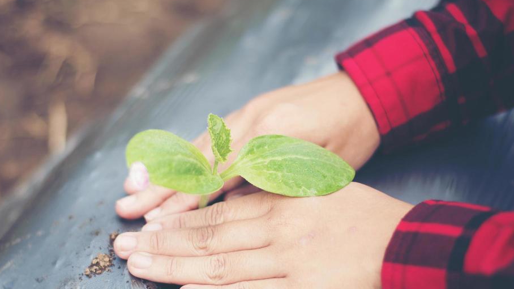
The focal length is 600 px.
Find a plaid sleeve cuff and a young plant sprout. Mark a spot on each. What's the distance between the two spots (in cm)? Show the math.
Plaid sleeve cuff: pixel (430, 267), depth ≈ 33.6 cm
Young plant sprout: pixel (250, 163), depth ≈ 37.7 cm
Difference across the image ≈ 11.5 cm
Depth difference = 37.7 − 33.6 = 4.1 cm
Distance = √(difference across the image² + depth difference²) = √(11.5² + 4.1²) = 12.2 cm
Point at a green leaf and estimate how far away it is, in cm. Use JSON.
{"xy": [289, 166], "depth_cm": 37.2}
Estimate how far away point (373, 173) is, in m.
0.45
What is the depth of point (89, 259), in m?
0.42
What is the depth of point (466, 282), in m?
0.32
